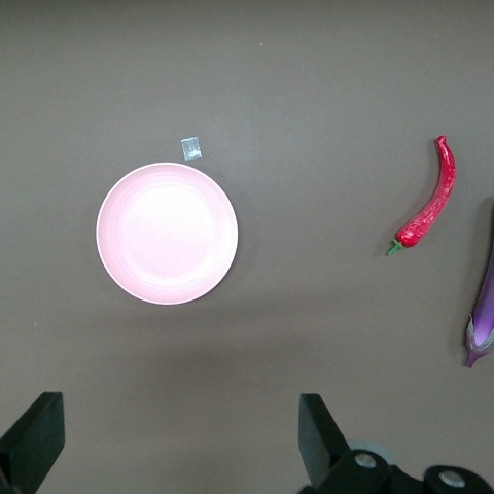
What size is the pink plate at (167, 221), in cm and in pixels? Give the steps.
True span ≈ 19.6 cm
Opposite edges: (167, 163), (167, 304)
Span in the image = 304 - 163 = 141 px
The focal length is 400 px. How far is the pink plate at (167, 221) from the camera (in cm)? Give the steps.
Depth = focal length × true span / span in the image = 400 × 19.6 / 141 = 55.6 cm
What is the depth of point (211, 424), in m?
0.603
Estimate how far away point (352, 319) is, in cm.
58.3
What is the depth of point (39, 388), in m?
0.607
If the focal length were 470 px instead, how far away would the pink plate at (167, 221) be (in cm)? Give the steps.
Depth = focal length × true span / span in the image = 470 × 19.6 / 141 = 65.3 cm
